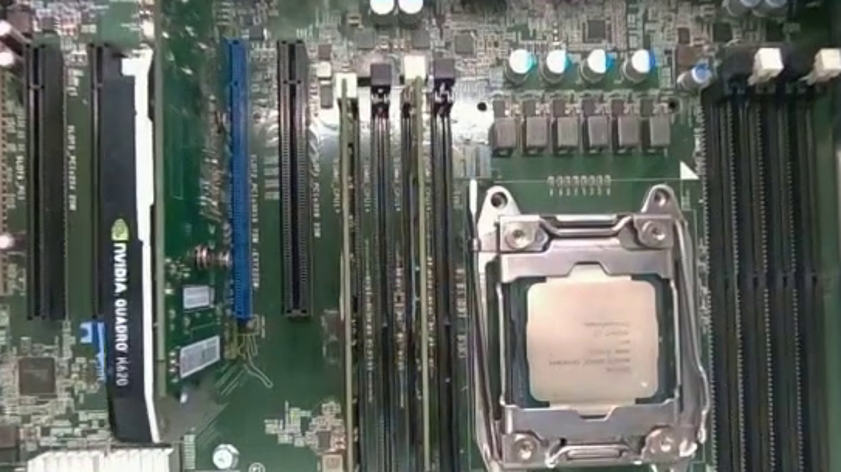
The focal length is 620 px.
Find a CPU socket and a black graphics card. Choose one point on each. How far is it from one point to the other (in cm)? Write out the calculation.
CPU socket: pixel (589, 338), depth ≈ 20.0 cm
Black graphics card: pixel (123, 260), depth ≈ 13.4 cm
Gap in the image plane ≈ 12.5 cm
Depth gap = 20.0 − 13.4 = 6.6 cm
Total distance = √(gap in the image plane² + depth gap²) = √(12.5² + 6.6²) = 14.1 cm
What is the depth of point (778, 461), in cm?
20.5
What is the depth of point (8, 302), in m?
0.201
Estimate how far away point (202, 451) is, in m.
0.202
